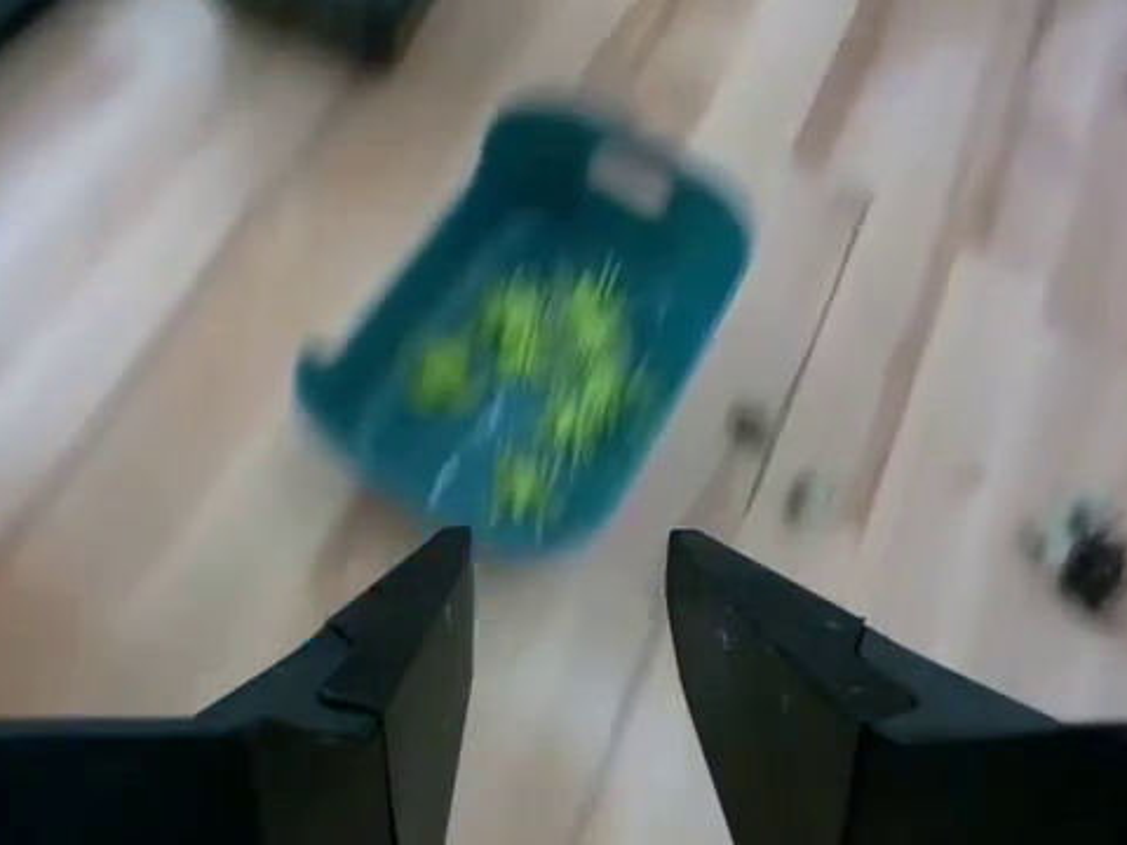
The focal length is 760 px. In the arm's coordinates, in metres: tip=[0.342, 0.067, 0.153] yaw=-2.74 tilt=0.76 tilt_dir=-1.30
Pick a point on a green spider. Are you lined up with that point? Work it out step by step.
Green spider: pixel (527, 477)
Going straight down, the gripper lands at: (479, 671)
Gap right in the image ≈ 0.016 m
Gap up in the image ≈ 0.066 m
Image right, in the arm's axes = (cos(yaw), sin(yaw)) = (cos(-2.74), sin(-2.74)) = (-0.920, -0.391)
Image up, in the arm's axes = (-sin(yaw), cos(yaw)) = (0.391, -0.920)
Move = gap right × image right + gap up × image up = 0.016 × (-0.920, -0.391) + 0.066 × (0.391, -0.920) = (0.011, -0.067) m
Goal = tip + move = (0.342, 0.067) + (0.011, -0.067) = (0.353, 0.000) m
Distance to move = √(0.011² + (-0.067)²) = 0.068 m
Lined up (within 0.02 m)? 0.068 ≥ 0.02, so no
